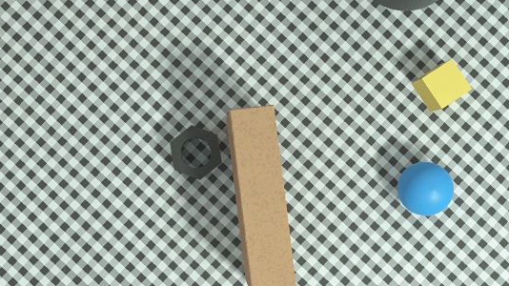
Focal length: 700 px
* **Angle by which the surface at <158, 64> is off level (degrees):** 0
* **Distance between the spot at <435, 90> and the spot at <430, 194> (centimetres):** 8.4
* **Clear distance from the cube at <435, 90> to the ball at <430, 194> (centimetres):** 4.3
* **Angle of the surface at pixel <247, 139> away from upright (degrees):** 90
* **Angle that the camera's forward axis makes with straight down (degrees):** 5
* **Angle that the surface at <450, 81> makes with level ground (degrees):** 0
